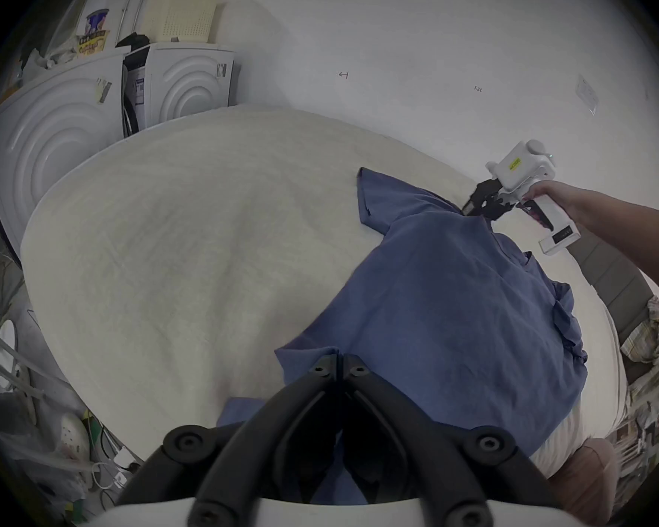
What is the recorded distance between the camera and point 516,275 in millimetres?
264

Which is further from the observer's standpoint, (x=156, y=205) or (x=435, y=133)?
(x=435, y=133)

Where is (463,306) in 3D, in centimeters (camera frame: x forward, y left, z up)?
(21.7, -15.8, -5.1)

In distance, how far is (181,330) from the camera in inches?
5.36

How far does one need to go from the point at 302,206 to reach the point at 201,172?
7.33 inches

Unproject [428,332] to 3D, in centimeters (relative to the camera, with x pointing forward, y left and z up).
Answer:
(18.9, -9.8, -6.9)

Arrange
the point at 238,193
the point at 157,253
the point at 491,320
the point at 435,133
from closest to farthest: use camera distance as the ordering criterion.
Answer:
the point at 157,253 → the point at 491,320 → the point at 238,193 → the point at 435,133

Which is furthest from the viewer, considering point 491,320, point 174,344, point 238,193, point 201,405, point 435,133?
point 435,133

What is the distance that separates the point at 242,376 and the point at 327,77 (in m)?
1.241

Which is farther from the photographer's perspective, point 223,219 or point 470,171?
point 470,171

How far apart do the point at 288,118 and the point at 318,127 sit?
145 millimetres

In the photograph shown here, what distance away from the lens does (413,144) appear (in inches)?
36.75

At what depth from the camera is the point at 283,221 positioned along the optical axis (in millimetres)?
245

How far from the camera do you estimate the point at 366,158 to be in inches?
18.70

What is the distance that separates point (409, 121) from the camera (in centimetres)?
86.5

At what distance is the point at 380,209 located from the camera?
0.300m

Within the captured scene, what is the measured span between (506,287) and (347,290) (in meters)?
0.254

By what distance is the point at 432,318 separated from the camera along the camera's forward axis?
20.1 cm

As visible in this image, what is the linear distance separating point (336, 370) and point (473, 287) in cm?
23.9

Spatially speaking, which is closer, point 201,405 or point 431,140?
point 201,405

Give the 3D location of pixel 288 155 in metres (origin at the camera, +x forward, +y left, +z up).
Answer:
(0.382, 0.082, 0.213)

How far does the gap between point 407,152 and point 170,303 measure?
2.804ft

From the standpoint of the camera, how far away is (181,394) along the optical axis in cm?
10.6
